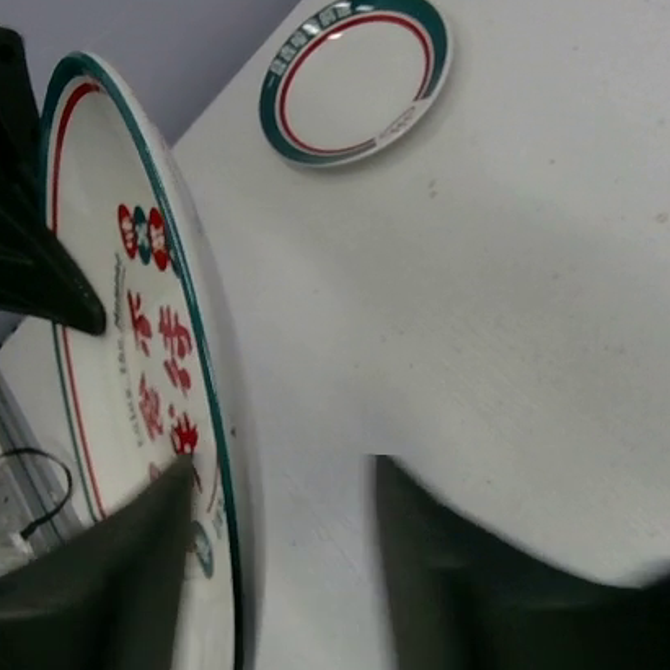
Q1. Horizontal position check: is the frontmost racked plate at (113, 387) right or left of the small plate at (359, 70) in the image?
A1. left

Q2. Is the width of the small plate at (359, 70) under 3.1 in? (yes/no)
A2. no

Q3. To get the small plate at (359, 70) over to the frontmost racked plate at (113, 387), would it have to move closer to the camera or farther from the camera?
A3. closer

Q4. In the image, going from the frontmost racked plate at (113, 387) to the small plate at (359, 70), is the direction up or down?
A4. up

